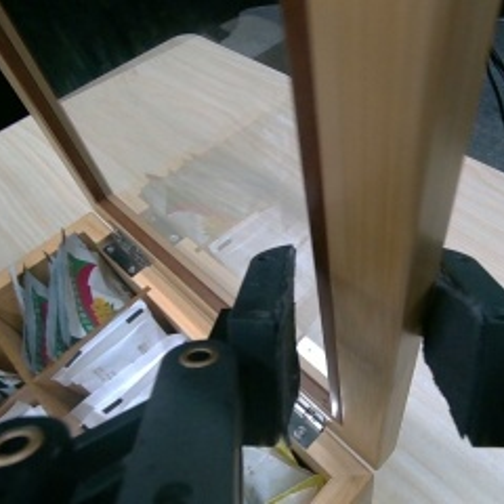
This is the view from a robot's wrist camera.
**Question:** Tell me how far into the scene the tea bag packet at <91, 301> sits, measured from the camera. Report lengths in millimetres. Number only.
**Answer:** 258

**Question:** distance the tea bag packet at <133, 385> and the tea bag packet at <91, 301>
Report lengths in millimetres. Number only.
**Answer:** 64

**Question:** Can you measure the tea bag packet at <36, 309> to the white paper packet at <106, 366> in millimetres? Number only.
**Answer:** 53

